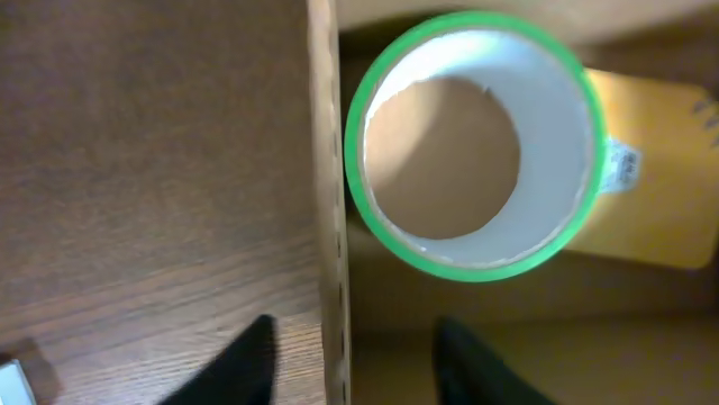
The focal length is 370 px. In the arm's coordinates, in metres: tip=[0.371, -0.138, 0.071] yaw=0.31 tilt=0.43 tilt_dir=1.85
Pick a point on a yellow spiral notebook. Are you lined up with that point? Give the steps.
Yellow spiral notebook: at (653, 224)
Spot straight below the gripper: (356, 270)
Offset right in the image ≈ 0.132 m
Offset up in the image ≈ 0.024 m
Image right, in the arm's axes = (cos(yaw), sin(yaw)) = (cos(0.31), sin(0.31)) = (0.952, 0.305)
Image up, in the arm's axes = (-sin(yaw), cos(yaw)) = (-0.305, 0.952)
Move = offset right × image right + offset up × image up = 0.132 × (0.952, 0.305) + 0.024 × (-0.305, 0.952) = (0.118, 0.063) m
New position = tip + move = (0.371, -0.138) + (0.118, 0.063) = (0.489, -0.075) m
Distance to move = √(0.118² + 0.063²) = 0.134 m
Lined up (within 0.02 m)? 0.134 ≥ 0.02, so no
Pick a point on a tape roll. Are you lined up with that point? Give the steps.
Tape roll: at (488, 48)
Spot straight below the gripper: (356, 270)
Offset right in the image ≈ 0.045 m
Offset up in the image ≈ 0.088 m
Image right, in the arm's axes = (cos(yaw), sin(yaw)) = (cos(0.31), sin(0.31)) = (0.952, 0.305)
Image up, in the arm's axes = (-sin(yaw), cos(yaw)) = (-0.305, 0.952)
Move = offset right × image right + offset up × image up = 0.045 × (0.952, 0.305) + 0.088 × (-0.305, 0.952) = (0.016, 0.098) m
New position = tip + move = (0.371, -0.138) + (0.016, 0.098) = (0.387, -0.040) m
Distance to move = √(0.016² + 0.098²) = 0.099 m
Lined up (within 0.02 m)? 0.099 ≥ 0.02, so no
